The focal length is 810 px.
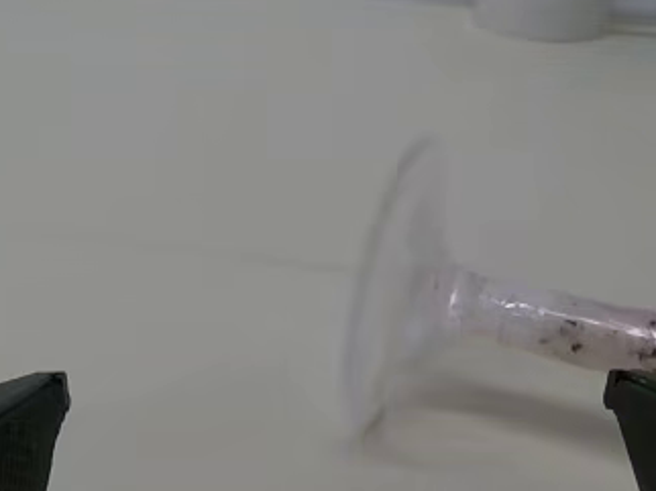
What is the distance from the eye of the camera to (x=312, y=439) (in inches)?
7.31

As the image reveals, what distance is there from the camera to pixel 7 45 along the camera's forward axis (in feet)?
1.456

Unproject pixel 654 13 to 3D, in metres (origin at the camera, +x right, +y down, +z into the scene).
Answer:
(0.218, -0.155, 0.575)

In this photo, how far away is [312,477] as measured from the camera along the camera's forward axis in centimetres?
17.5

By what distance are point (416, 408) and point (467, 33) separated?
1.242 feet

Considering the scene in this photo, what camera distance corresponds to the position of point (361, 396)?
198mm

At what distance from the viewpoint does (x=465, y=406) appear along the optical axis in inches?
7.74

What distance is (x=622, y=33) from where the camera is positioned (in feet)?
1.779

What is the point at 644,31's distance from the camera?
21.63 inches

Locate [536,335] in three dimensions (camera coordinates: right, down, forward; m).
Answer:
(0.052, 0.023, 0.206)

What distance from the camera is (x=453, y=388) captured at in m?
0.202

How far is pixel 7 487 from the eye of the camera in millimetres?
75

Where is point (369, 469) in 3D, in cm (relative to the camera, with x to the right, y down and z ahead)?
(0.9, 5.1, 17.9)
